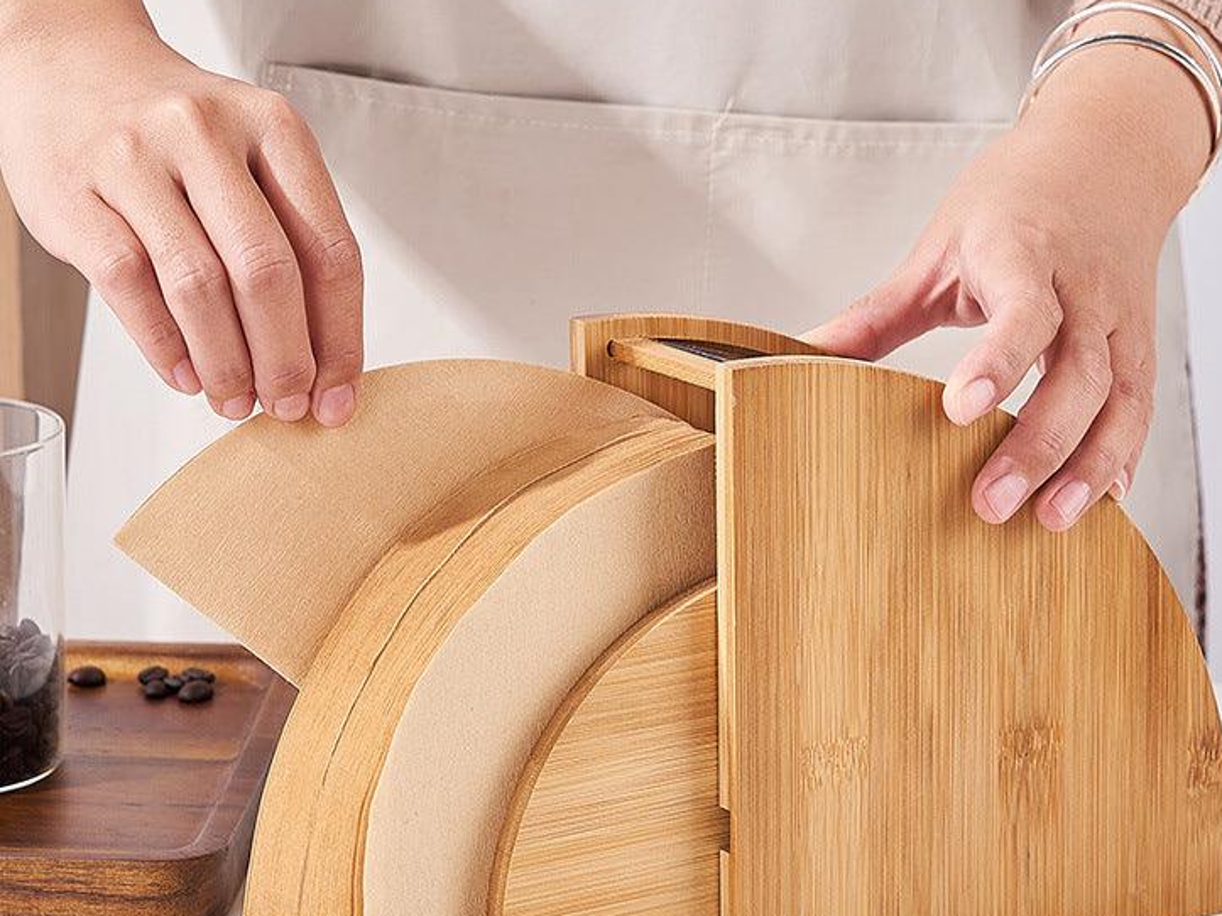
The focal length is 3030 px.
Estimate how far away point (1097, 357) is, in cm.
85.4
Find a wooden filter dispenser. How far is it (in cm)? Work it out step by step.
Location: (685, 680)
Edge pixels: (119, 536), (1217, 739)
Size in pixels = √((1217 - 119)² + (739 - 536)²) = 1117 px
True size ≈ 29.4 cm
Depth = focal length · true size / size in pixels = 3030 · 29.4 / 1117 = 79.8 cm
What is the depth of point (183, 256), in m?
0.782
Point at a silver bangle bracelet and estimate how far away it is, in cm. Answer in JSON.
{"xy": [1153, 14], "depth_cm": 97.6}
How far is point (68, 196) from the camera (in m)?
0.808
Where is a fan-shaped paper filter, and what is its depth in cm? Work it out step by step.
Location: (355, 492)
Edge pixels: (163, 578), (609, 386)
Size in pixels = √((609 - 163)² + (578 - 386)²) = 486 px
True size ≈ 12.8 cm
Depth = focal length · true size / size in pixels = 3030 · 12.8 / 486 = 79.8 cm
